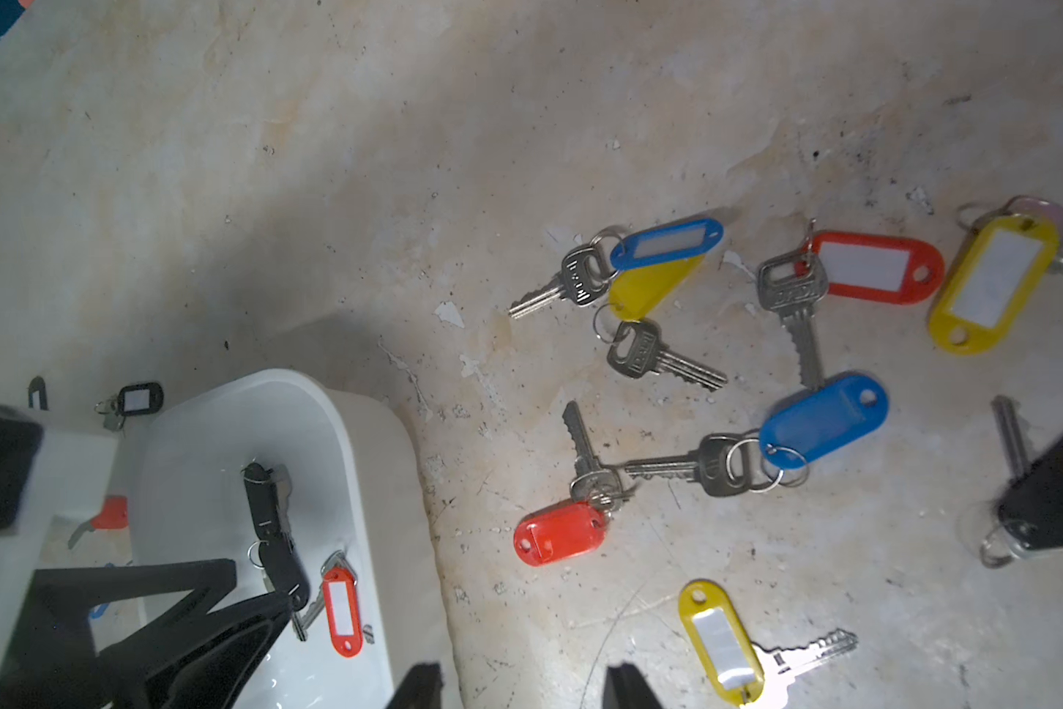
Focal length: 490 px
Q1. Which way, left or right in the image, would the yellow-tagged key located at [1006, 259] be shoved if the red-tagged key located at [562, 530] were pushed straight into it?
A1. Right

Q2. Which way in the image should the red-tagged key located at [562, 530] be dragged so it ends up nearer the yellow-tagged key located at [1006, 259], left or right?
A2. Right

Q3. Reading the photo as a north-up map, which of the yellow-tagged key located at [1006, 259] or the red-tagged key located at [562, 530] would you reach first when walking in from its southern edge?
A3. The red-tagged key

